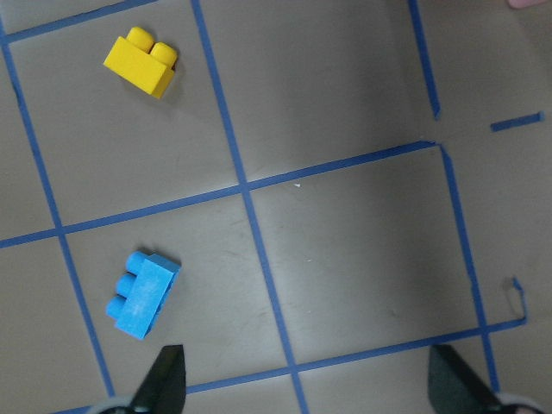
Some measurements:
Operator: Is the yellow block at (148, 71)'s pixel x-coordinate greater than half the image width?
Robot: no
Operator: If the yellow block at (148, 71) were pushed a little toward the left edge of the frame, would it get farther from the centre?
Robot: yes
Operator: Is the blue block at (142, 289) inside a full-height crop that spans from the image's right edge to the gripper?
Robot: no
